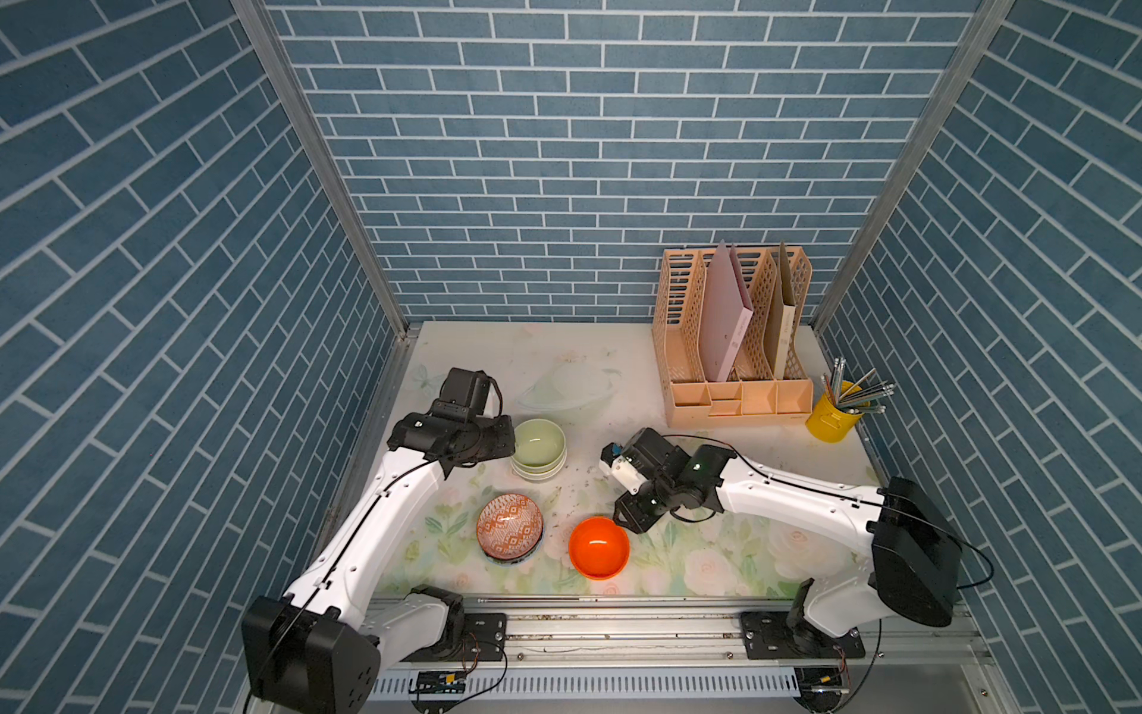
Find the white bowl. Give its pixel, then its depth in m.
(548, 478), 0.874 m
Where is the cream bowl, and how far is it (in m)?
(551, 469), 0.866 m
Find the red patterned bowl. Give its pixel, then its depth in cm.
(510, 527), 83.7 cm
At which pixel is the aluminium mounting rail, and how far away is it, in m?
(558, 629), 0.772 m
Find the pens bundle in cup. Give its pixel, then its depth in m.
(858, 397), 0.956 m
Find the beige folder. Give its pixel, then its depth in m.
(780, 328), 0.903 m
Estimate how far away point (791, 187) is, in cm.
95.7
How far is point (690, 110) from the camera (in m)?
0.835
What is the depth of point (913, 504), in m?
0.450
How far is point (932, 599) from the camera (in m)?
0.424
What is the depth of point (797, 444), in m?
1.013
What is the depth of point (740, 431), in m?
1.017
